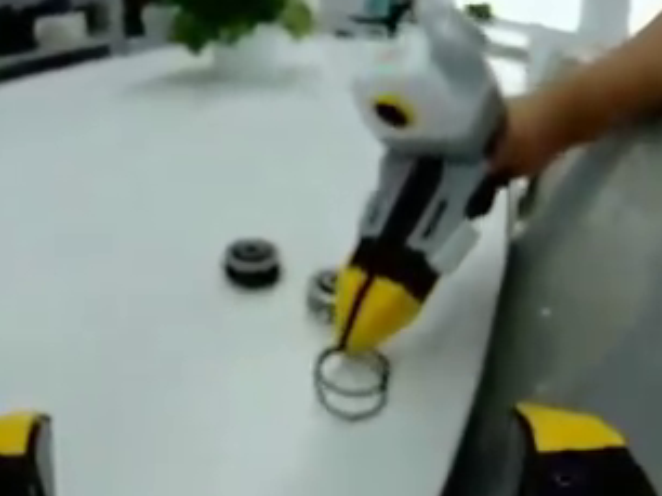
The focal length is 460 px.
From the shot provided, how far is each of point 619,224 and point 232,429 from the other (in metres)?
0.293

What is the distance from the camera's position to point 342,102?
2.673ft

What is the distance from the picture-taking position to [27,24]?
1826mm

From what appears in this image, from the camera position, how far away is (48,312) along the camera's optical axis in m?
0.274

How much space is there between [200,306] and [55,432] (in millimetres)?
133

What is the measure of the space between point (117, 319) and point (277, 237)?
159mm

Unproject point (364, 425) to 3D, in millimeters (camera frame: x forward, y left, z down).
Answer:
(236, -20, 95)

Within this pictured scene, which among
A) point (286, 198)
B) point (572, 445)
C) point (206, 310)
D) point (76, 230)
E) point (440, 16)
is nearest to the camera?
point (572, 445)

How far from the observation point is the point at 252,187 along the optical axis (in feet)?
1.558

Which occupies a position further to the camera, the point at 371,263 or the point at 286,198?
the point at 286,198

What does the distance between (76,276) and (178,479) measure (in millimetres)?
193

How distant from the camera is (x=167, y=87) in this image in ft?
2.814

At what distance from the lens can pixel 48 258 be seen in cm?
32.6

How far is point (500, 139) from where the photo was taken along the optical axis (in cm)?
26.1

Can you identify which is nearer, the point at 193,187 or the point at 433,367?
the point at 433,367

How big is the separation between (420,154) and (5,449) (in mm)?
256

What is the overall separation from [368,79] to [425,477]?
0.691ft

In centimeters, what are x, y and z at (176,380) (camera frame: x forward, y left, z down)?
(24.7, 8.7, 7.7)

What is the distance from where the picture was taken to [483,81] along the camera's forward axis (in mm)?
232

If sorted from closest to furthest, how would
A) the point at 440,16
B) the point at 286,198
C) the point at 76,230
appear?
the point at 440,16
the point at 76,230
the point at 286,198

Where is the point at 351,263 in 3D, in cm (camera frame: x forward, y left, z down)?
(28.0, -1.3, 0.9)

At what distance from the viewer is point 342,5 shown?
4.892m

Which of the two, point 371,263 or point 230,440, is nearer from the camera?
point 230,440
